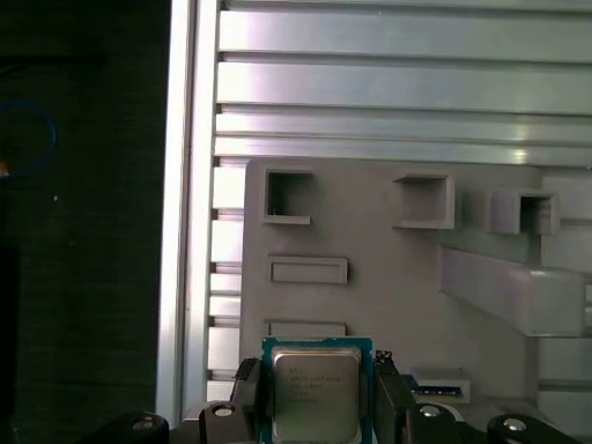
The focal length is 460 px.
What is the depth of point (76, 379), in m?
1.173
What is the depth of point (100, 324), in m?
1.178
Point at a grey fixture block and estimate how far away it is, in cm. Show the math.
Position in the image: (540, 301)
Endpoints: (505, 321), (516, 263)
Apparent span = √((516 − 505)² + (321 − 263)²) = 59 px
Actual span ≈ 2.7 cm
Distance = focal length × actual span ÷ apparent span = 460 × 2.7 ÷ 59 = 21.1 cm
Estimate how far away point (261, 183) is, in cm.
29.9
